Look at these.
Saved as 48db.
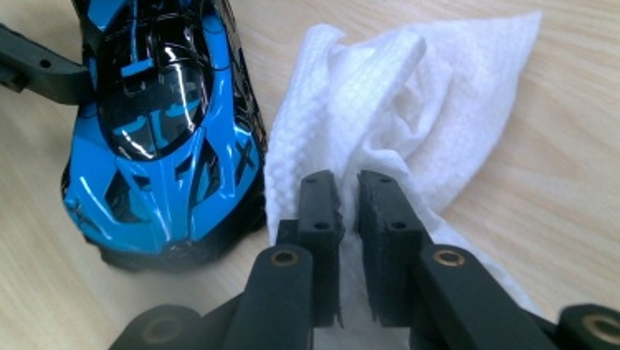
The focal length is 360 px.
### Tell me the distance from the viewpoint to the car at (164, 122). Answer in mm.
125 mm.

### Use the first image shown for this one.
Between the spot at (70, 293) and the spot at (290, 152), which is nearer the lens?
The spot at (290, 152).

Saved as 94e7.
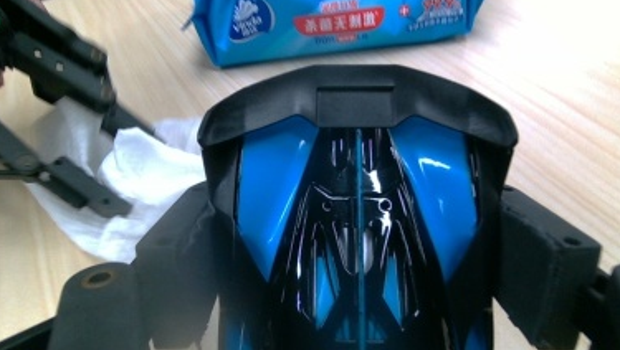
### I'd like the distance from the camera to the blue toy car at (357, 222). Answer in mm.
78 mm.

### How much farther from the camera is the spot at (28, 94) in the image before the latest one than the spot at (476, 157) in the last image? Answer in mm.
123 mm.

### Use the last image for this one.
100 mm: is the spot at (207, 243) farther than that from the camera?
No.

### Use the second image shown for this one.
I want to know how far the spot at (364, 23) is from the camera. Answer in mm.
239 mm.

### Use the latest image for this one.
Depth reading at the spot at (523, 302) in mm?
72 mm.

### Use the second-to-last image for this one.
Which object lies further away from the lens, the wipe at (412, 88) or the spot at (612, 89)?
The spot at (612, 89).

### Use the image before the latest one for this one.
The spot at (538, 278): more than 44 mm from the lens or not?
Yes.

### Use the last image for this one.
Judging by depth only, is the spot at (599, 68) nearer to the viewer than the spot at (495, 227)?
No.

